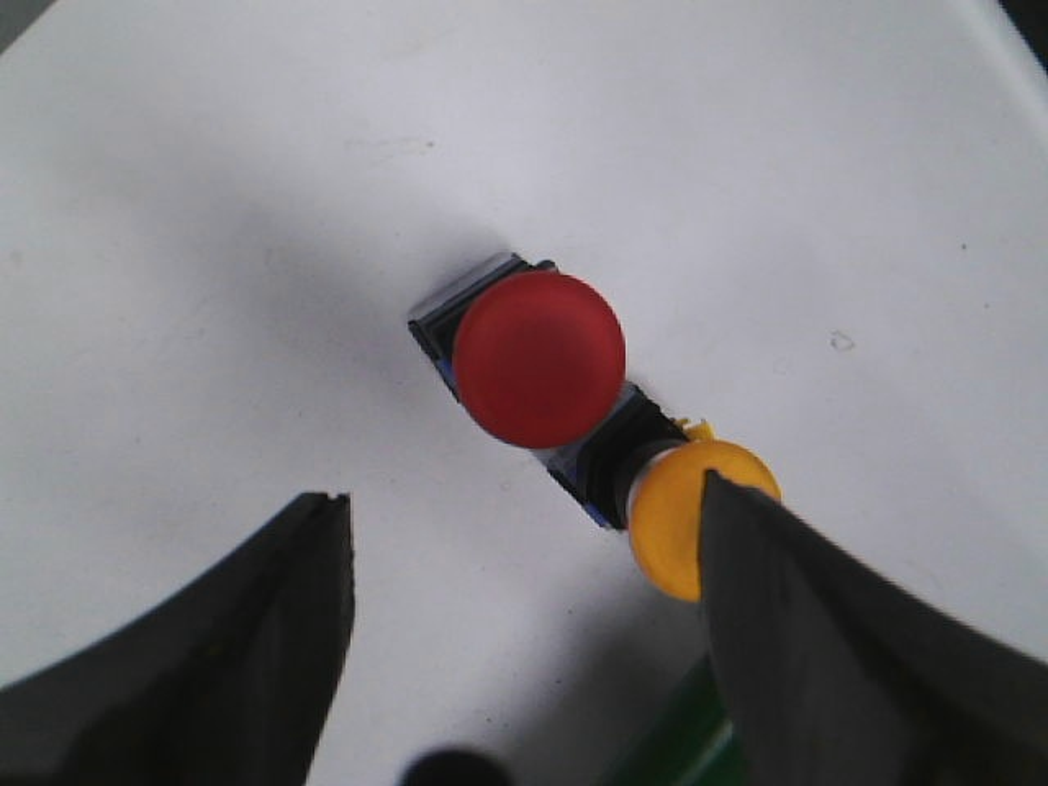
Let's figure out how wide the red button at x=541, y=344 is.
I'd estimate 3.8 cm.
Where along the depth axis is the yellow button at x=667, y=500, counting from the camera?
It's roughly 18.7 cm from the lens.
